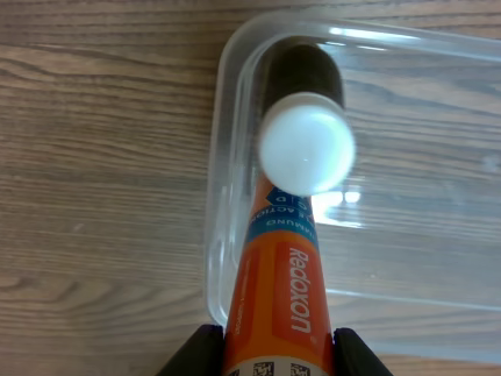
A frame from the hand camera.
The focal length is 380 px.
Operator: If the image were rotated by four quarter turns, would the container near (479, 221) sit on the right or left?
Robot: right
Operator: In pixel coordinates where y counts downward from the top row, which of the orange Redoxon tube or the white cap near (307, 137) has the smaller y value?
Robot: the white cap
